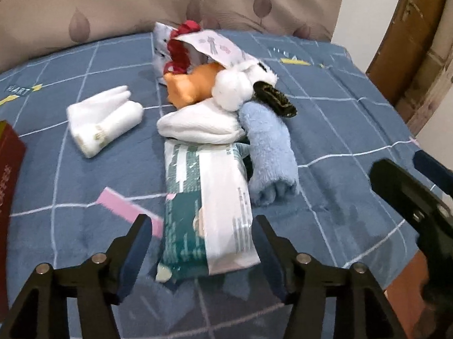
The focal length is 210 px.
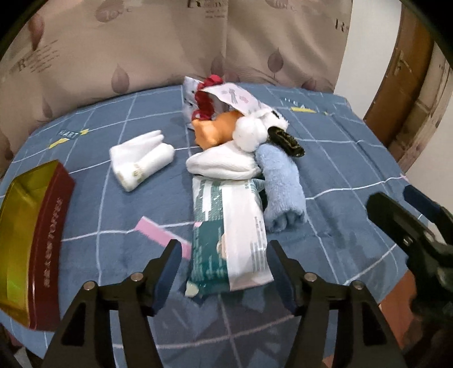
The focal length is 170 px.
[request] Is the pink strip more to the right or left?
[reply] left
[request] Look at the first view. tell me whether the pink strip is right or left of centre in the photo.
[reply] left
